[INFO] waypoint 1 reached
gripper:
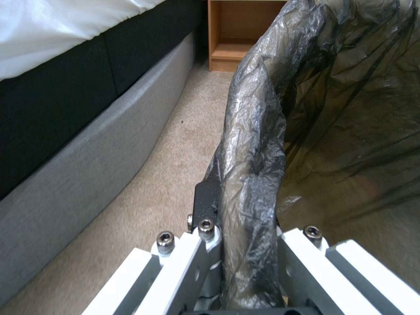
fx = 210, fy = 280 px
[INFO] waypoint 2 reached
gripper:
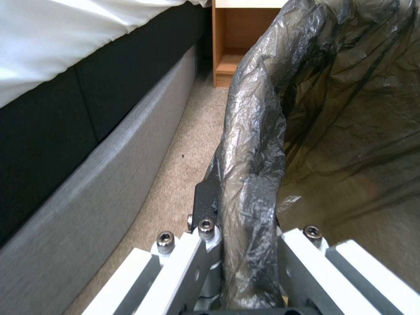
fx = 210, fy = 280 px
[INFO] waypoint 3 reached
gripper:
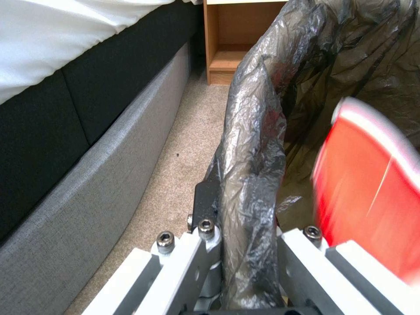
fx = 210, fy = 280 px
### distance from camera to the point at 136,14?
0.53 m

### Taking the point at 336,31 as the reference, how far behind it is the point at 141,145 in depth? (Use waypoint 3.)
0.41 m

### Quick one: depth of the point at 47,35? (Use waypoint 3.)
0.32 m

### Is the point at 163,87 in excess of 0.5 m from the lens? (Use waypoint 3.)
yes

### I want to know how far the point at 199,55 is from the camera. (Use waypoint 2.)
1.08 m

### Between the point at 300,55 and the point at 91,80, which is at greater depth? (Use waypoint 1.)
the point at 91,80

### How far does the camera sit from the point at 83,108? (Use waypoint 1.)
0.48 m

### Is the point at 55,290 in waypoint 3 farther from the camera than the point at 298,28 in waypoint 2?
yes

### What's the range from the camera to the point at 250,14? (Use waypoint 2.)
1.14 m

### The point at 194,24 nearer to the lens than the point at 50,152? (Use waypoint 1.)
no

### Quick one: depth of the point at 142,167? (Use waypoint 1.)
0.71 m

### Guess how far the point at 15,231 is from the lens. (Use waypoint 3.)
0.33 m

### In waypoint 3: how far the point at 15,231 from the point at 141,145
0.30 m

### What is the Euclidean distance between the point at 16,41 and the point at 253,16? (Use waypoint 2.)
1.10 m

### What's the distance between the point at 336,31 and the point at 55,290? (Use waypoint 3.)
0.52 m

